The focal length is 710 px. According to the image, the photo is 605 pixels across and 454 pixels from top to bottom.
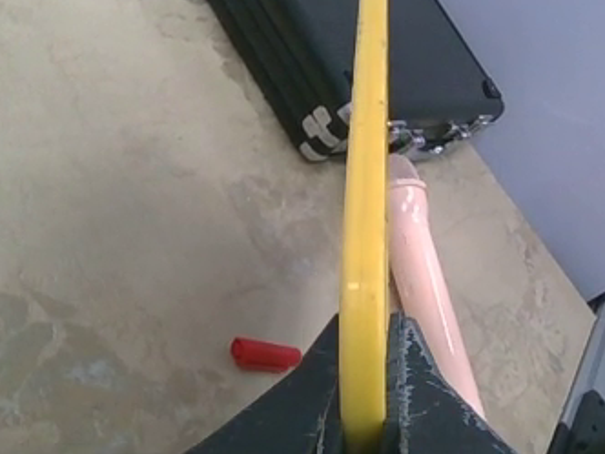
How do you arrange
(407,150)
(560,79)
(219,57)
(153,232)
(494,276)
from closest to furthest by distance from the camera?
1. (153,232)
2. (219,57)
3. (407,150)
4. (494,276)
5. (560,79)

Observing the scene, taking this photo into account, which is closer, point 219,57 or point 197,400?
point 197,400

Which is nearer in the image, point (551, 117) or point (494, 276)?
point (494, 276)

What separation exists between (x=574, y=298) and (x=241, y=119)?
428mm

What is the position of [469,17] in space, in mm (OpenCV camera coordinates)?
(181, -229, 753)

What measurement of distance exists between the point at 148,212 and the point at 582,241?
0.532m

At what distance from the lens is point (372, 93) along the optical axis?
122mm

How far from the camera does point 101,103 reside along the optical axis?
421 mm

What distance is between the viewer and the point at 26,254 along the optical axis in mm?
339

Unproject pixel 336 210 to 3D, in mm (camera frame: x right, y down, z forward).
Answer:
(25, -12, 518)

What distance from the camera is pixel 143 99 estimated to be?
1.467 ft

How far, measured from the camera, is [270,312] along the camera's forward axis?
0.419m

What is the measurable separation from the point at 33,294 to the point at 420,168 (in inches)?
15.50

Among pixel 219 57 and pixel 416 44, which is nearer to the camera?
pixel 219 57

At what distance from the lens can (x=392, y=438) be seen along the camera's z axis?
0.278ft

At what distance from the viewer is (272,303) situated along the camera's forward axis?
42.5 cm

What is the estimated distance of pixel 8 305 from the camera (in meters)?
0.321

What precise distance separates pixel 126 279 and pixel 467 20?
0.533 metres

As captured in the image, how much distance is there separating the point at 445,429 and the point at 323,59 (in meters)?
0.439

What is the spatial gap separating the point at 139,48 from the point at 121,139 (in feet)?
0.276

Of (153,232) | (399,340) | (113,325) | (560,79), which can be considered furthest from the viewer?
(560,79)

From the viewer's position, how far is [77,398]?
318mm

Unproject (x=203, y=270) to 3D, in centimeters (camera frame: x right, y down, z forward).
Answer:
(-5.3, 2.4, 40.3)
